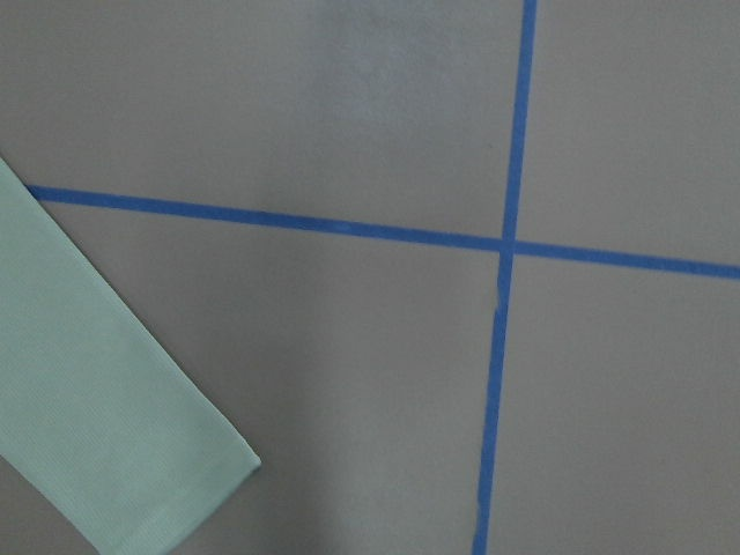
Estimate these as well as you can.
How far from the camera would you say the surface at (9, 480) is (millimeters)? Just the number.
370
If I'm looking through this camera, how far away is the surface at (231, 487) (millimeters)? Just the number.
374
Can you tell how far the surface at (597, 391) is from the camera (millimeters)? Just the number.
386
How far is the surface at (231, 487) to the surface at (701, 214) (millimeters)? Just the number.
393
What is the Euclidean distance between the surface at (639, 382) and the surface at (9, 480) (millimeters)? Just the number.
451
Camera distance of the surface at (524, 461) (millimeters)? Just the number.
382
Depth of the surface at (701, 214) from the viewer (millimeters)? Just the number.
395
